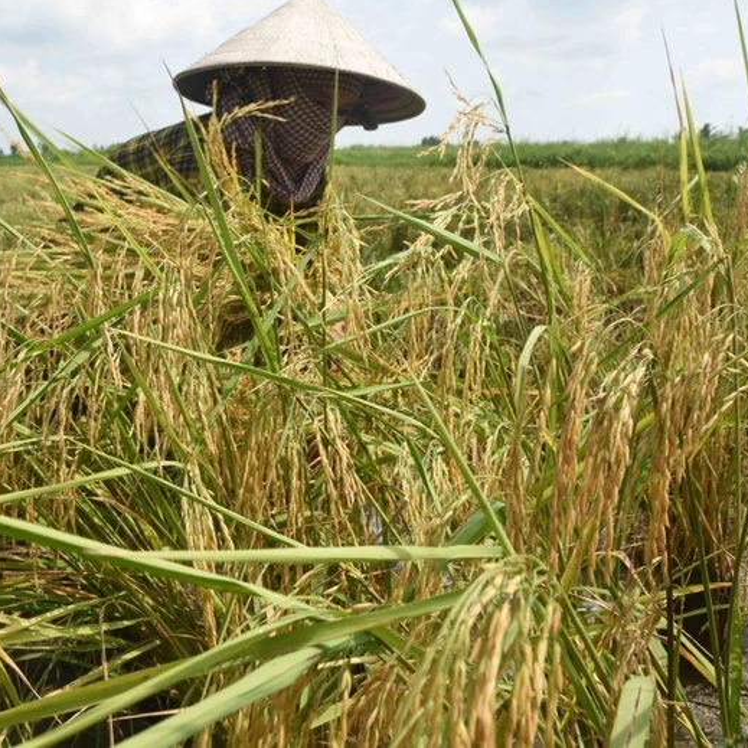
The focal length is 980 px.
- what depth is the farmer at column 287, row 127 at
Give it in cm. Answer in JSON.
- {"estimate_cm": 179.6}
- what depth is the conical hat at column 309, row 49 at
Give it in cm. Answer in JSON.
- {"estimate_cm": 168.9}
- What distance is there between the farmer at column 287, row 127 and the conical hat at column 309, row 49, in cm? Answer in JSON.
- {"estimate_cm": 15.8}
